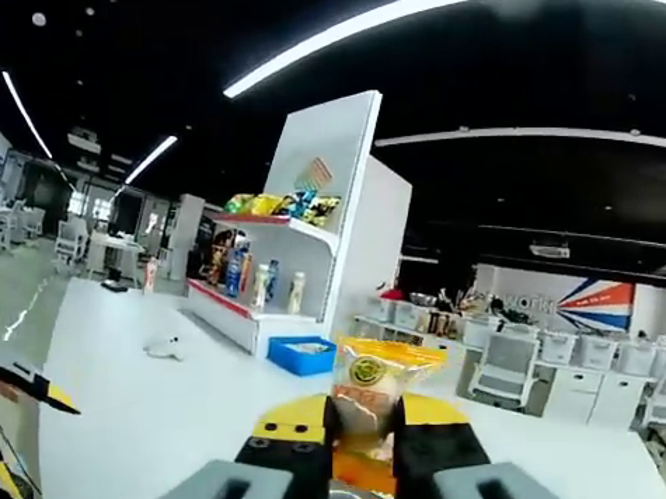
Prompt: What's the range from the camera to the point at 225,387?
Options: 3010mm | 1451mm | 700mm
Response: 700mm

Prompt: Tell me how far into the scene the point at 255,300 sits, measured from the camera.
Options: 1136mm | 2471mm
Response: 1136mm

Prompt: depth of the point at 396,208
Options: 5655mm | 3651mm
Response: 3651mm

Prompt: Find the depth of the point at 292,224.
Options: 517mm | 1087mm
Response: 1087mm

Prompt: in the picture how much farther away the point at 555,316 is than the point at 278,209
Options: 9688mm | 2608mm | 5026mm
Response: 5026mm

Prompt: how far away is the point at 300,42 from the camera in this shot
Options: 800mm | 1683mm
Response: 1683mm

